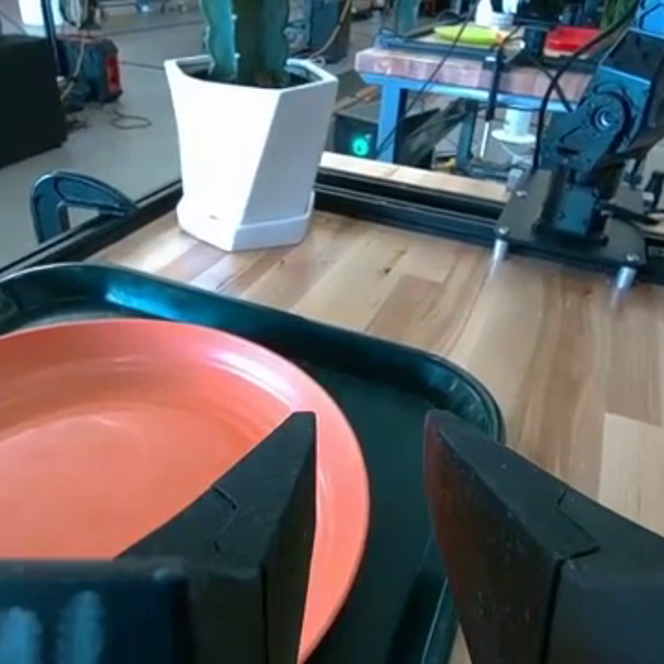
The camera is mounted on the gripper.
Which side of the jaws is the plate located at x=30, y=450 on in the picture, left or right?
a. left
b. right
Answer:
a
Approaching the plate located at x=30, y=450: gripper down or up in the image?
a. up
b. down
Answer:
b
